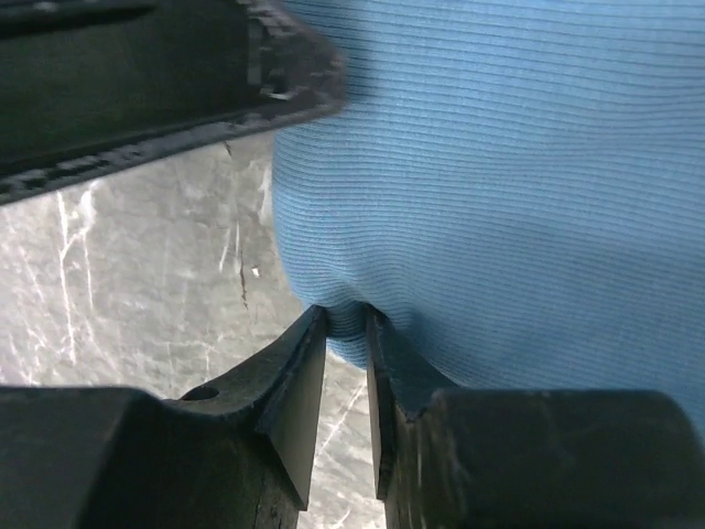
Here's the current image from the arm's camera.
Where along the depth axis is the spot at x=203, y=27, counting from the camera? No need to be exact. Say it as you would aloud. -> seventy-three millimetres
Estimate the depth separation of the spot at x=405, y=388 relative to the spot at x=155, y=403. No need to be exact. Say it as you would aloud. -> thirty-nine millimetres
Camera-to-spot at x=138, y=230 range? No need to be exact. Say it as you would aloud. -> two hundred eighteen millimetres
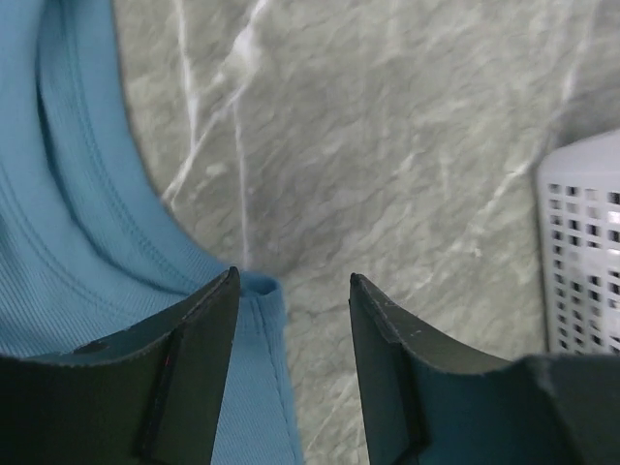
Where along the depth axis is the spot at x=291, y=316, counting from the camera? No need to be exact. Say it as you would aloud. -> two hundred two millimetres
Camera-to-spot at x=40, y=288 range? No need to be exact. Say it as you would aloud. -> one hundred fifty-two millimetres
